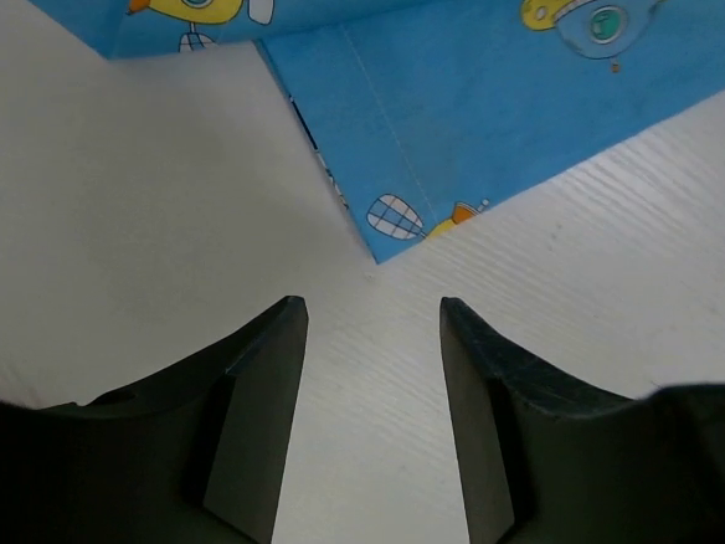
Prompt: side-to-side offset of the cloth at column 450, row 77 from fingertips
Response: Right by 3.0cm.

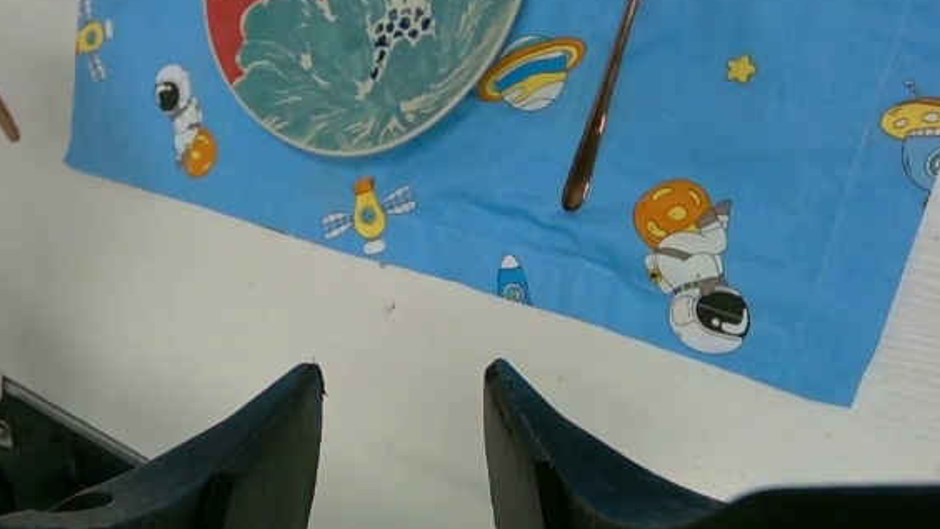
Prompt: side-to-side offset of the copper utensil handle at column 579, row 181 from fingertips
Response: Right by 8.4cm.

